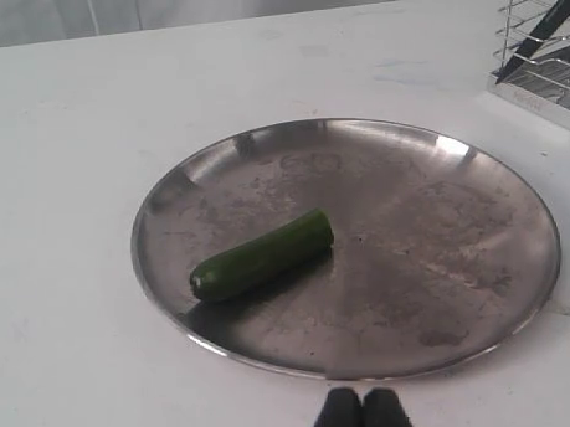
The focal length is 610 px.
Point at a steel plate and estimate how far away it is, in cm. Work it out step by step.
Position in the image: (442, 266)
Endpoints: (132, 249), (559, 249)
Apparent size = 559 - 132 = 427 px
Real size ≈ 25.4 cm
Distance from the camera = focal length * real size / apparent size = 610 * 25.4 / 427 = 36.3 cm
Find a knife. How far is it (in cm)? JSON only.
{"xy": [544, 31], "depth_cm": 56.2}
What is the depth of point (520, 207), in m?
0.414
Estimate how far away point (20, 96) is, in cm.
53.9
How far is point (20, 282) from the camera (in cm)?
34.7
